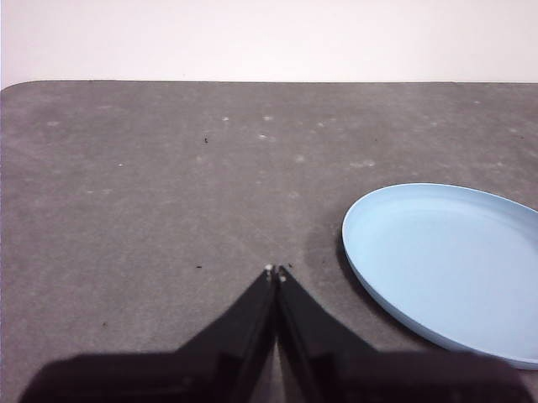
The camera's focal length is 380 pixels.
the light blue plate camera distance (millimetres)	315
